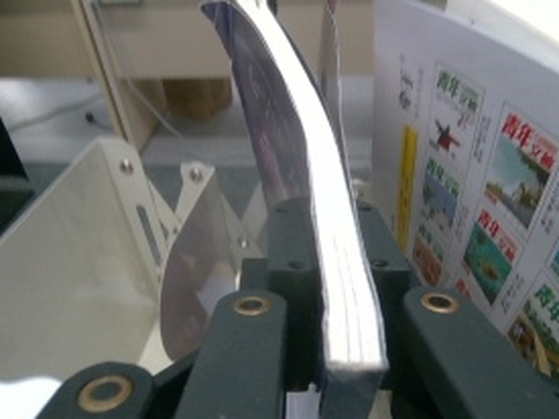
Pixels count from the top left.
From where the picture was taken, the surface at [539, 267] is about 12.4 centimetres away.
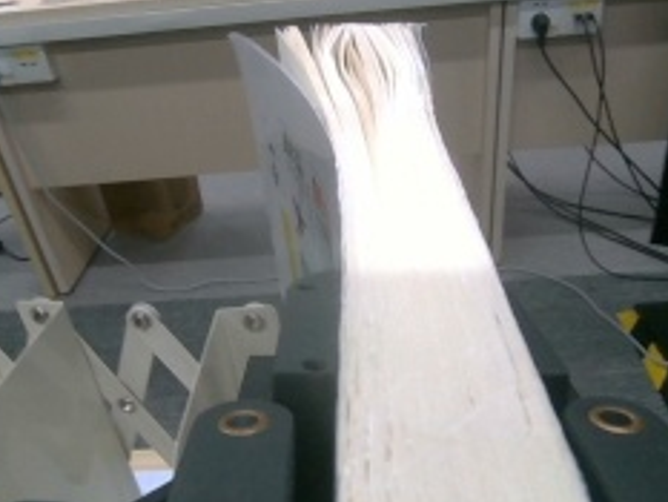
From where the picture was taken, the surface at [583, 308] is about 148.7 centimetres away.
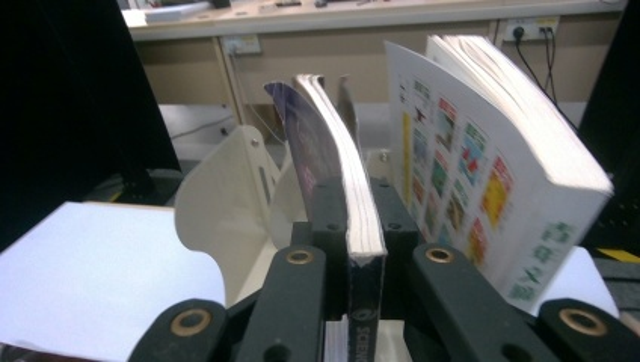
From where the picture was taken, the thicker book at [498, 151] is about 14.2 centimetres away.
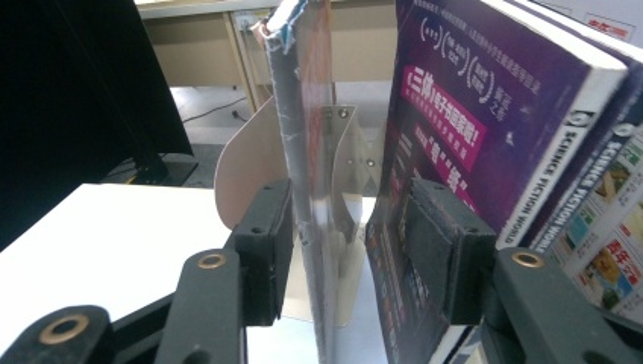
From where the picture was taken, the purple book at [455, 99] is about 16.4 centimetres away.
